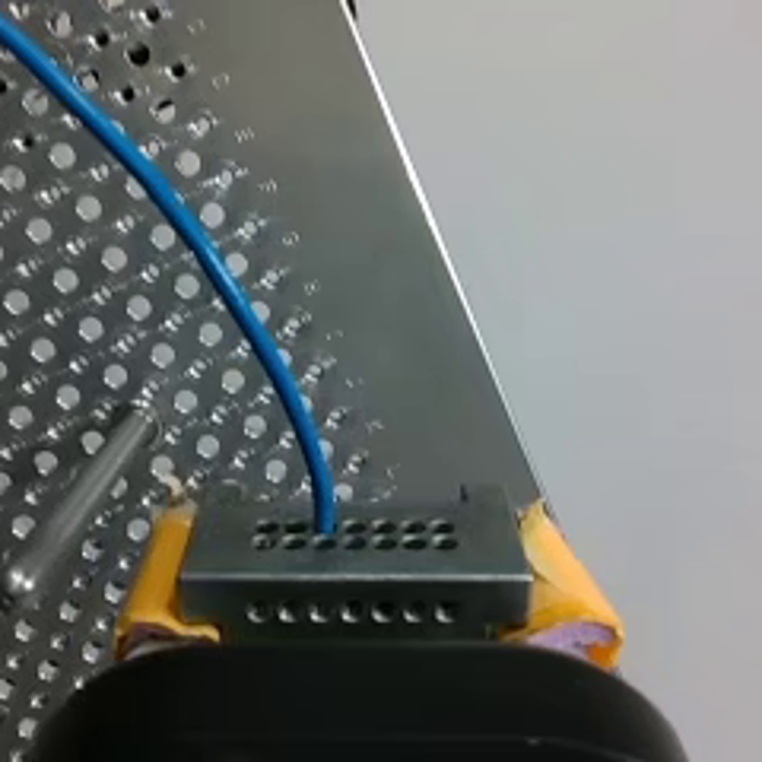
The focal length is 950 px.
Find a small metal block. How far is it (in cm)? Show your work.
Pixel: (414, 576)
Endpoints: (182, 570), (524, 562)
Span in pixels = √((524 - 182)² + (570 - 562)²) = 342 px
Physical span ≈ 4.0 cm
Depth = focal length · physical span / span in pixels = 950 · 4.0 / 342 = 11.1 cm
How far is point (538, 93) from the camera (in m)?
0.356
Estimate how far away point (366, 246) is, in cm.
35.5
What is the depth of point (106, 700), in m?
0.082
